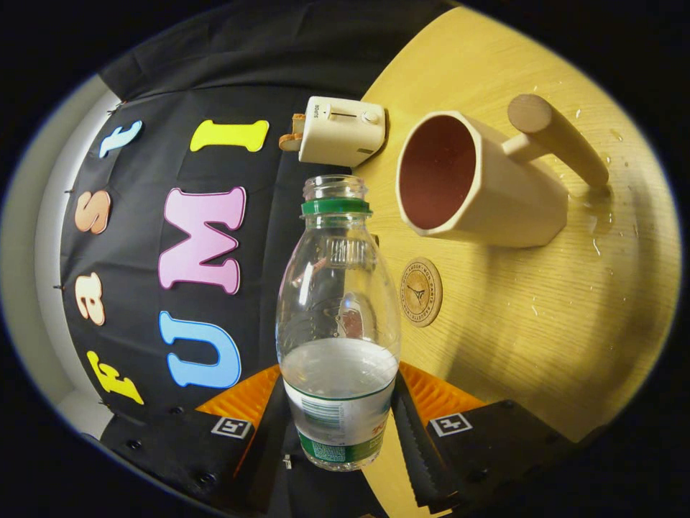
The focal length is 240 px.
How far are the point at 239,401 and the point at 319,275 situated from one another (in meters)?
0.08

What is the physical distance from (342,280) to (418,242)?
0.25m

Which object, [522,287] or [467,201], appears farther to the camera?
[522,287]

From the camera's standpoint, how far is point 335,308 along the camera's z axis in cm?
9.1

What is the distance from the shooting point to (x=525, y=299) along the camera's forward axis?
0.15m

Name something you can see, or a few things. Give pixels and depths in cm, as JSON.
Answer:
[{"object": "coaster", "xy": [420, 292], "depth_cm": 29.6}, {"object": "small square black-and-white marker", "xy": [450, 424], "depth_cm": 5.8}, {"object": "bottle", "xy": [338, 316], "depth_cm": 9.1}]

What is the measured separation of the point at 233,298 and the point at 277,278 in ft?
0.49

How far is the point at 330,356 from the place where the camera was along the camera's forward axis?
89mm

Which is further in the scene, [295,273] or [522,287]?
[522,287]

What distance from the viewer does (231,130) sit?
0.64m

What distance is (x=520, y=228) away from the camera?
0.336ft

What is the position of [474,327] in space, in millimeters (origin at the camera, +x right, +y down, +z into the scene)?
(129, 77, 199)

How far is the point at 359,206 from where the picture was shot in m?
0.10

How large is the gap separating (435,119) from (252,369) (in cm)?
79.3

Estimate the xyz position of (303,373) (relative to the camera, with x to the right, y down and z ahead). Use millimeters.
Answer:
(-18, 57, 89)

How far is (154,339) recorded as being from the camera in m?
0.56

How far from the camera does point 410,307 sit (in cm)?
31.2

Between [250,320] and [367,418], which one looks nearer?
[367,418]
